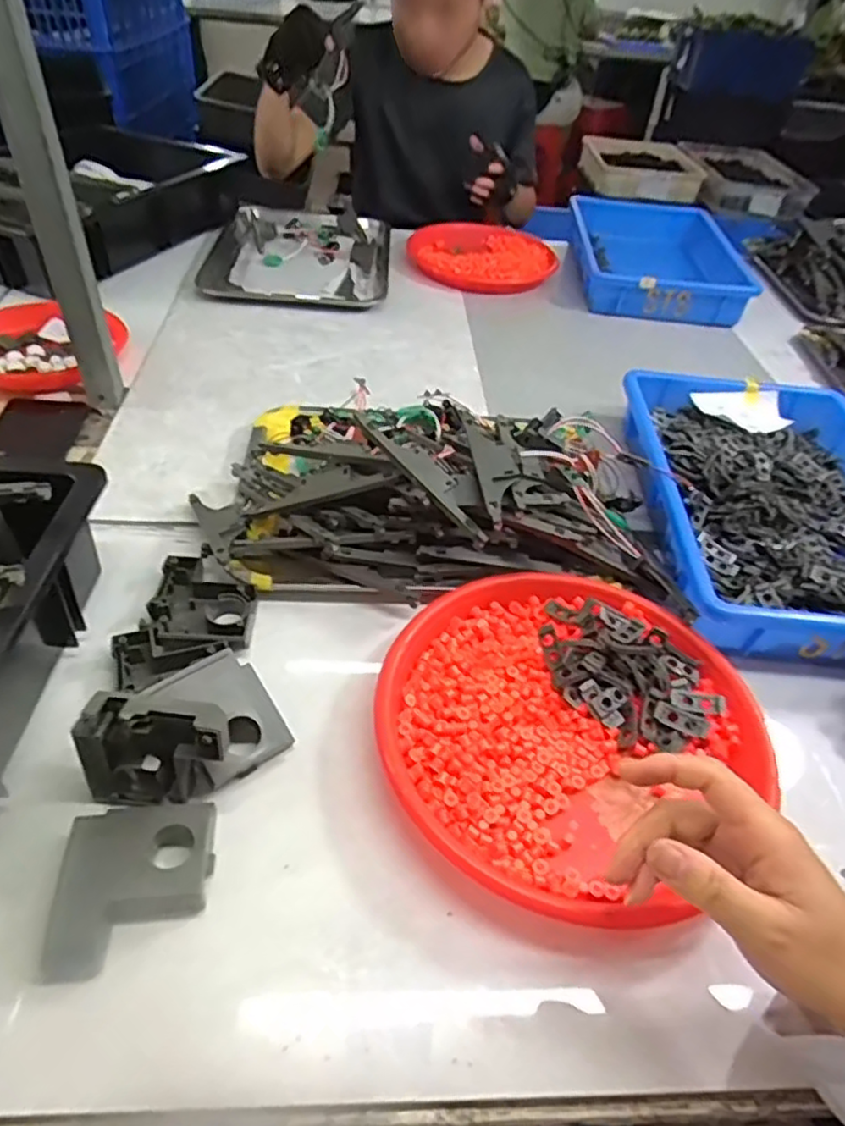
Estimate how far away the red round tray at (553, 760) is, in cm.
44.8
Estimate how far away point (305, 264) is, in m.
1.008
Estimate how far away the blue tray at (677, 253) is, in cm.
108.8
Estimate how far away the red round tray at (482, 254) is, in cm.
106.6
